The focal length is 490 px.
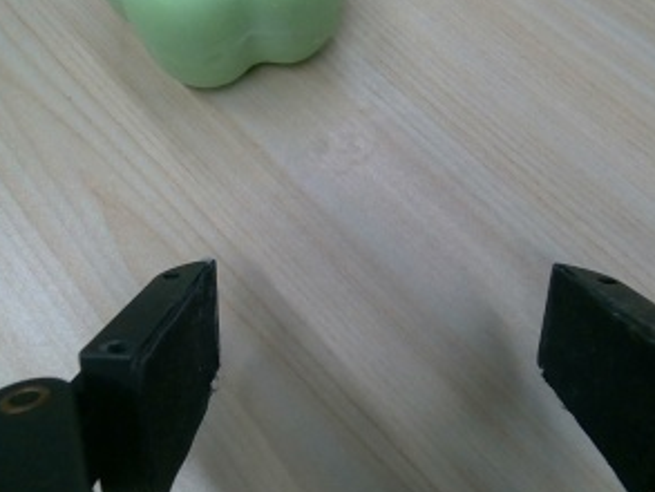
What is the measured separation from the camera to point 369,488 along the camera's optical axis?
0.347ft

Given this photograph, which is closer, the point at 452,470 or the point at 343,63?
the point at 452,470

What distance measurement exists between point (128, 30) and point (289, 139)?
0.06 meters

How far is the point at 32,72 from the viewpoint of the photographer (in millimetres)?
137

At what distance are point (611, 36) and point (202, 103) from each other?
0.382 ft

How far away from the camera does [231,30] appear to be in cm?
11.1

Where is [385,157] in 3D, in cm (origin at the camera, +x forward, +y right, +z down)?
(12.8, 1.5, -2.3)

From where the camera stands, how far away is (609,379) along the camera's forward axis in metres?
0.07

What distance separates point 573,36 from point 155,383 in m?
0.14

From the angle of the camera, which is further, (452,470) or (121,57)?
(121,57)

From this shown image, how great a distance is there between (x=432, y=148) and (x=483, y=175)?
15mm

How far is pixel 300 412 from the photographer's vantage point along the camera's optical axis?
0.11 m

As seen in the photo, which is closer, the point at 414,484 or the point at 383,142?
the point at 414,484

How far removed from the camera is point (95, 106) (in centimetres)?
13.3

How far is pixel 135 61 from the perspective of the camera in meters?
0.14

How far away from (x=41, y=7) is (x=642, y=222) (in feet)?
0.58

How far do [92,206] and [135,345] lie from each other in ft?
0.24

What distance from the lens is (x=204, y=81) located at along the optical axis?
123mm

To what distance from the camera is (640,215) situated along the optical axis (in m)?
0.12

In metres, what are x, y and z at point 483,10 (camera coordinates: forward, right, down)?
(0.140, 0.045, -0.068)

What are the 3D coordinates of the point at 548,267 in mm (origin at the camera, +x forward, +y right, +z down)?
(120, 55, 5)
